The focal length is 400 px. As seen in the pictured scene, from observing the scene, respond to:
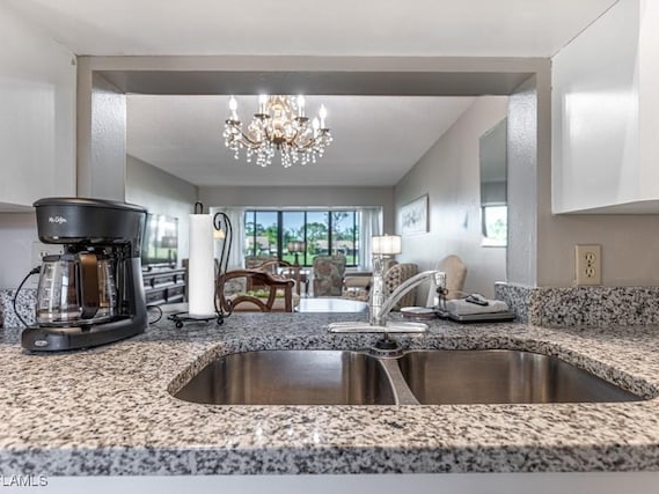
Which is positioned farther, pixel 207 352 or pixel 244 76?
pixel 244 76

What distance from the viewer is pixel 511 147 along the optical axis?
1.42m

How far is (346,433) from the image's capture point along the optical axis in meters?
0.53

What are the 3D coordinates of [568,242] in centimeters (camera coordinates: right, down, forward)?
(74, -1, 123)

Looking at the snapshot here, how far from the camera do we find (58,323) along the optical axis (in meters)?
0.96

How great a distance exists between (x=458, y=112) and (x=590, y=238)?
2.54 m

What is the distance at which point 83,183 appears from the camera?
1.26 metres

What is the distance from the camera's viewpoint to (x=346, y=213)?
337 inches

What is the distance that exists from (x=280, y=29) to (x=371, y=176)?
543 centimetres

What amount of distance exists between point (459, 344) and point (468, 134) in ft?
8.83

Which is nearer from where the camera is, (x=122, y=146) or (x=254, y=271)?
(x=122, y=146)

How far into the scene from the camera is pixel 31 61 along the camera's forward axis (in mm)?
1094

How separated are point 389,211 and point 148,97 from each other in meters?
5.12

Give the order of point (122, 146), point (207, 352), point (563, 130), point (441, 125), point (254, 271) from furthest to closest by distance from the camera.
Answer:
point (441, 125), point (254, 271), point (122, 146), point (563, 130), point (207, 352)

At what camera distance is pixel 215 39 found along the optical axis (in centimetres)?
116

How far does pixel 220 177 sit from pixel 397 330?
5.96 m

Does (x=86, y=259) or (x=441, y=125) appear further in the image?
(x=441, y=125)

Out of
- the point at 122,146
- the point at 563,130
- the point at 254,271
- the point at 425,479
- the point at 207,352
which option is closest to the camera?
the point at 425,479

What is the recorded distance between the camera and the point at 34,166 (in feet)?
3.62

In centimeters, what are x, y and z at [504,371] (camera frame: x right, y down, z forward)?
(47, 34, 107)

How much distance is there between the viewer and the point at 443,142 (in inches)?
164

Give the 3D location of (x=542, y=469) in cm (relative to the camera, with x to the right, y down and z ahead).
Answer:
(27, 28, 49)

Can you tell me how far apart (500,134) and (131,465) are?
2668 mm
